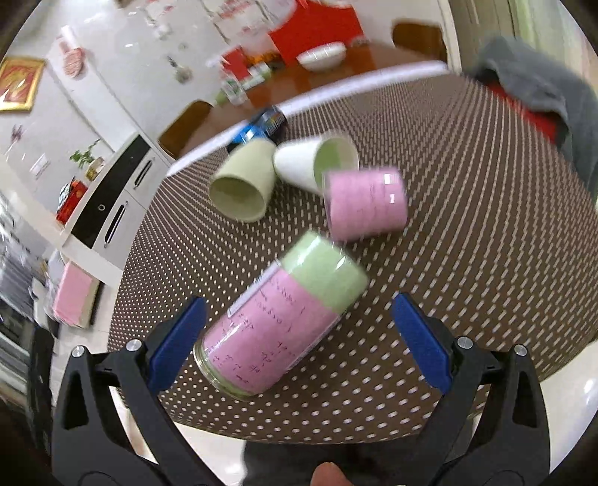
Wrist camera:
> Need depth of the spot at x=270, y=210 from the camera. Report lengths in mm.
Maybe 303 millimeters.
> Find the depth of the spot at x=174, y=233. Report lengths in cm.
37.9 centimeters or so.
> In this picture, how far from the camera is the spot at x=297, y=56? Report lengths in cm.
I'd estimate 86.2 centimeters.
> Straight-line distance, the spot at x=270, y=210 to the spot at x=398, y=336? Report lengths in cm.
Roughly 21.7 centimeters.
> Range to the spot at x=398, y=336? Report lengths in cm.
15.7 centimeters, roughly.
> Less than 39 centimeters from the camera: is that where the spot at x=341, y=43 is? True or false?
False.
